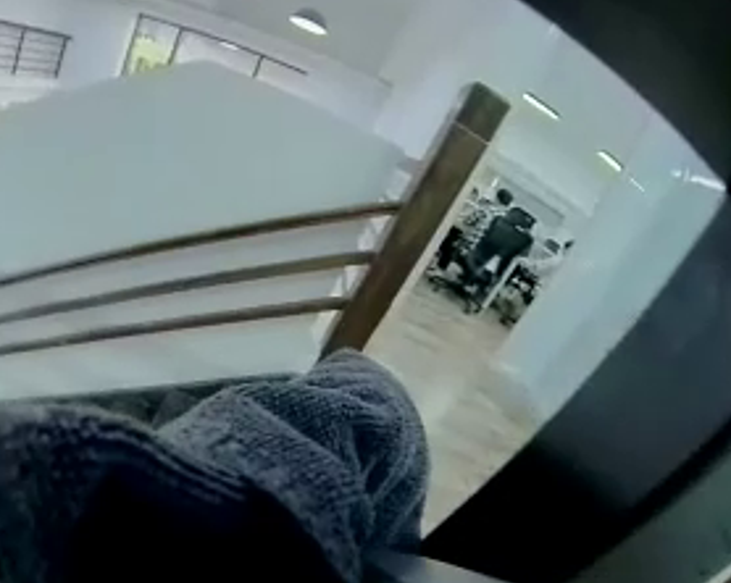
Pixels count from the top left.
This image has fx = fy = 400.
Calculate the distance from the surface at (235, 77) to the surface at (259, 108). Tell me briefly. 0.5 feet
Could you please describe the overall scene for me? This is a tilted view of a bright, white-walled interior that looks like an office. A brown post with rails stands beside a pale floor, and dark office chairs can be seen in a room beyond. Bunched grey-blue knitted-looking fabric fills much of the lower foreground, with dark shapes along the right edge.
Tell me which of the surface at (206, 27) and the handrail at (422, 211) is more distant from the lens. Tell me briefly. The farther one is the surface at (206, 27).
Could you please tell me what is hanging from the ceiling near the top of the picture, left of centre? It is a dome-shaped ceiling lamp that appears to be lit.
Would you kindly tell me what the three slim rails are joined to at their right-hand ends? A thick brown post
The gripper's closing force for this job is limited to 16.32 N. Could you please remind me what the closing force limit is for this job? The closing force limit is 16.32 N.
